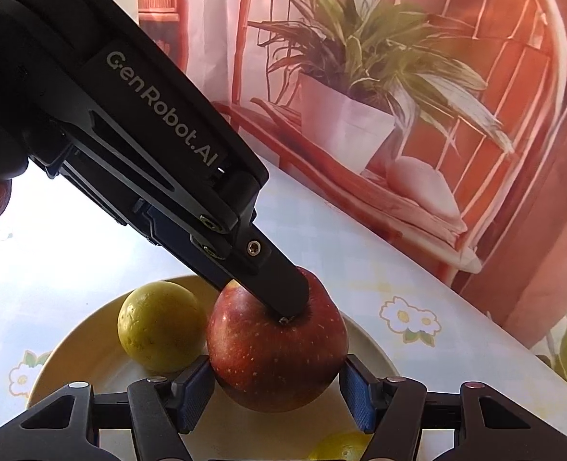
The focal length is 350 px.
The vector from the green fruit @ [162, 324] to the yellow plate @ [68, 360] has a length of 0.062 m.
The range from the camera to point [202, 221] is 0.087 m.
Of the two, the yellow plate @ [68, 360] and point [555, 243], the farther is point [555, 243].
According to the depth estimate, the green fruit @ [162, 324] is 0.162 m from the camera.
